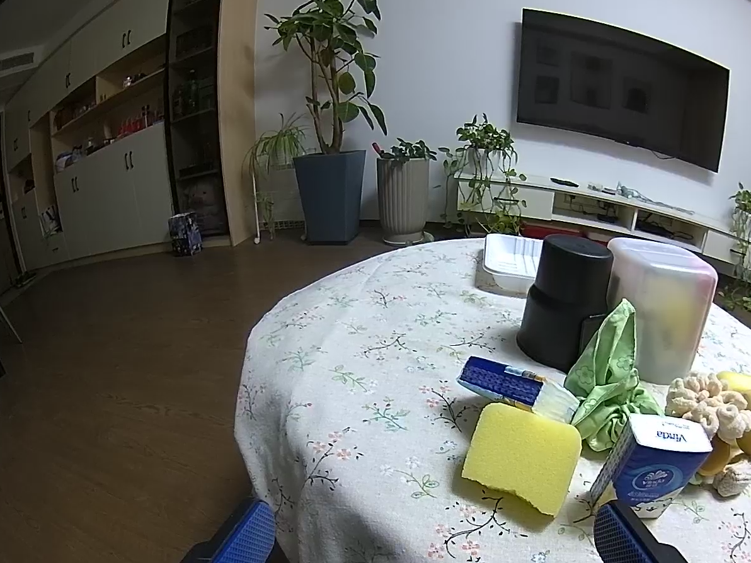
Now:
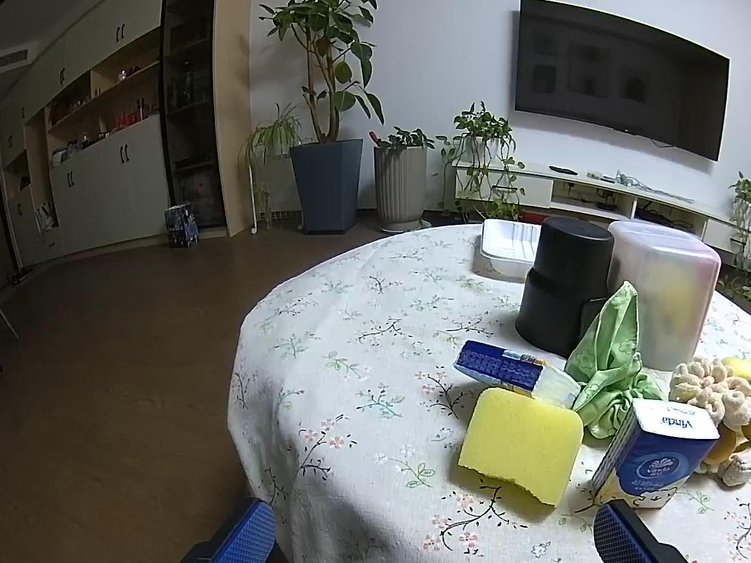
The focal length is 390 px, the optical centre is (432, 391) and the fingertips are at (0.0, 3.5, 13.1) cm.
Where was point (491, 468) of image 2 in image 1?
[493, 480]
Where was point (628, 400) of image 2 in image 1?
[625, 414]
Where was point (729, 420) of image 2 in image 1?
[724, 433]
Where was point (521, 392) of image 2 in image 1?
[522, 407]
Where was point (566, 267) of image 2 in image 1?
[567, 284]
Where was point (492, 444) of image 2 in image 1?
[494, 457]
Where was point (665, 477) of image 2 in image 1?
[660, 488]
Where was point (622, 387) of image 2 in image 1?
[619, 402]
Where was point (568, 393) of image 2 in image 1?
[567, 408]
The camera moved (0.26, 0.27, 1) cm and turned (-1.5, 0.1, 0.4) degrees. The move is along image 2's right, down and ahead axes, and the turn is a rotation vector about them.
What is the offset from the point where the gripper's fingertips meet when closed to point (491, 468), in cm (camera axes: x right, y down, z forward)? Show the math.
In image 1: (493, 480)
Lens distortion: small
With the camera's turn undone = (493, 480) rotated by (1.5, -0.1, -0.4) degrees = (493, 469)
Parallax in x = 493 - 491 = 2 px, too small to triangulate
Estimated depth ≈ 22.4 cm
Right of the camera = (x - centre x) * depth / focal length = (491 - 432) * 22.4 / 390 = 3.4 cm
Down from the camera = (y - centre y) * depth / focal length = (468 - 391) * 22.4 / 390 = 4.4 cm
From the fingertips = (right, down, depth) - fingertips = (3.4, 4.4, 22.4) - (0.0, 3.5, 13.1) = (3.4, 0.9, 9.3) cm
Between the fingers? no
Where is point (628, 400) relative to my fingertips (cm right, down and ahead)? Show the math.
In image 1: (625, 414)
Lens distortion: too large to triangulate
Estimated depth ≈ 24.5 cm
Right of the camera ≈ 13.5 cm
Down from the camera ≈ 0.6 cm
From the fingertips = (right, down, depth) - fingertips = (13.5, 0.6, 24.5) - (0.0, 3.5, 13.1) = (13.5, -2.9, 11.4) cm
Between the fingers? no
